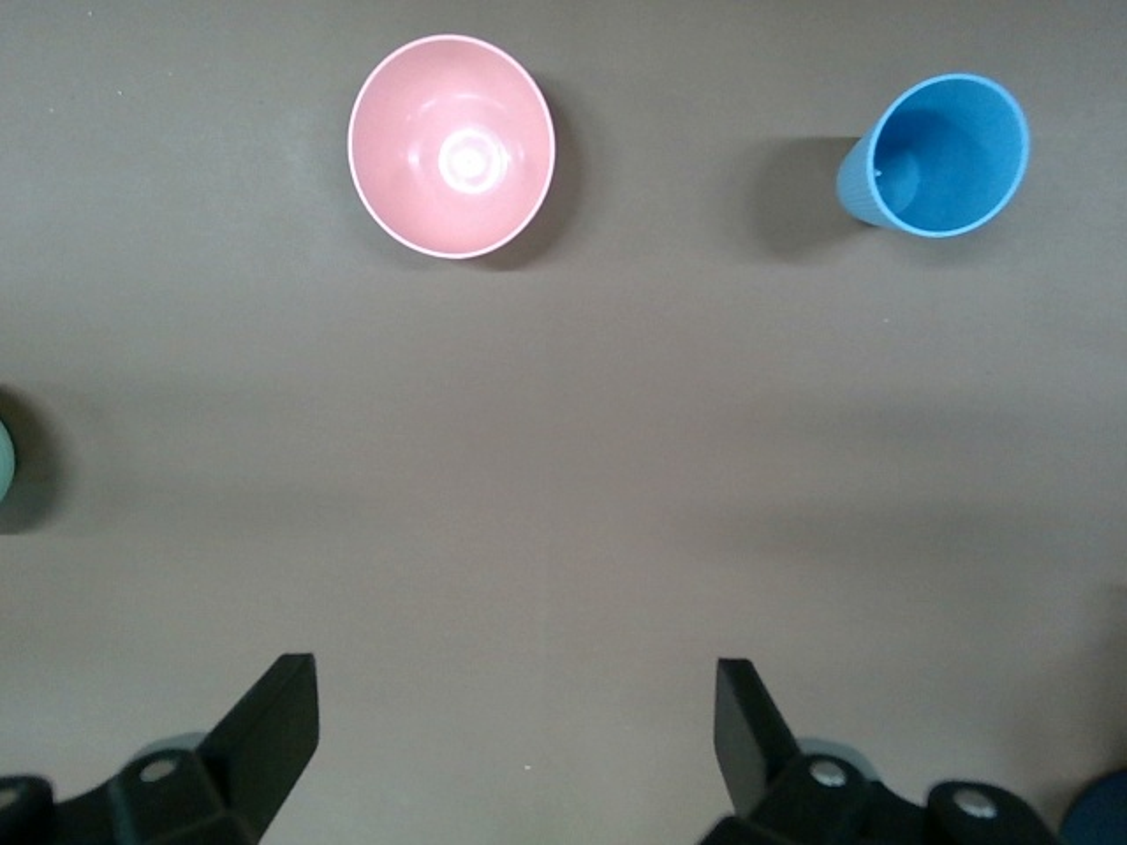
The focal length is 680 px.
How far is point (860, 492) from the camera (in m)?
0.52
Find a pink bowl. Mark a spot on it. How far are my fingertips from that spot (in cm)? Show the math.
Where the fingertips would meet: at (523, 673), depth ≈ 16.4 cm
Pink bowl: at (451, 139), depth ≈ 47.4 cm
Ahead = object depth − fingertip depth = 47.4 − 16.4 = 31.0 cm
Right of the fingertips ≈ -7.0 cm
Down from the fingertips ≈ -25.9 cm
Total distance = √(ahead² + right² + down²) = √(31.0² + (-7.0)² + (-25.9)²) = 41.0 cm
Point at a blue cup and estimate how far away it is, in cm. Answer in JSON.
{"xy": [937, 166], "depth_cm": 43.3}
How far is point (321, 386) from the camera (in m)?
0.54
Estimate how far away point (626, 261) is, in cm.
49.3
